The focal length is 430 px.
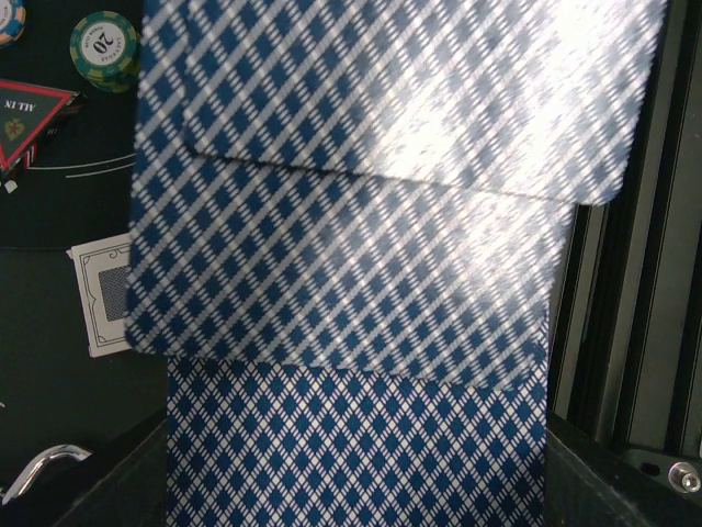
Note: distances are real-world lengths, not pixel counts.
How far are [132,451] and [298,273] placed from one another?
0.115ft

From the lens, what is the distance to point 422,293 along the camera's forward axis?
0.214ft

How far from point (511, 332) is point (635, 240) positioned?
0.771 feet

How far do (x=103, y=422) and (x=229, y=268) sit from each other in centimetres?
24.7

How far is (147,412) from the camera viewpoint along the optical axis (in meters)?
0.253

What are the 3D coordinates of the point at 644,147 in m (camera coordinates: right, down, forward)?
(0.177, -0.072, 0.257)

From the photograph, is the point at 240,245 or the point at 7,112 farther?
the point at 7,112

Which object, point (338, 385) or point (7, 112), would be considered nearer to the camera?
point (338, 385)

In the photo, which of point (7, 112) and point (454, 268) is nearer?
point (454, 268)

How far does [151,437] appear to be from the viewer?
0.066m

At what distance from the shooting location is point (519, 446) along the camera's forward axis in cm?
6.8

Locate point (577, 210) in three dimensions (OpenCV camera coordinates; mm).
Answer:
(143, -36, 272)

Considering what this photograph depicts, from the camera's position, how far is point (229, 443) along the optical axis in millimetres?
68

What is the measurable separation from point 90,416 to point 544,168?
287mm

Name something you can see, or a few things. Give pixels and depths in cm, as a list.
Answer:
- cards [363, 219]: 6.4 cm

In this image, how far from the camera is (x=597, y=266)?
26.9 cm

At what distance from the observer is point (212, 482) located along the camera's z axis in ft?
0.223

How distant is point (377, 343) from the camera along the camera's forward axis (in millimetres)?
67
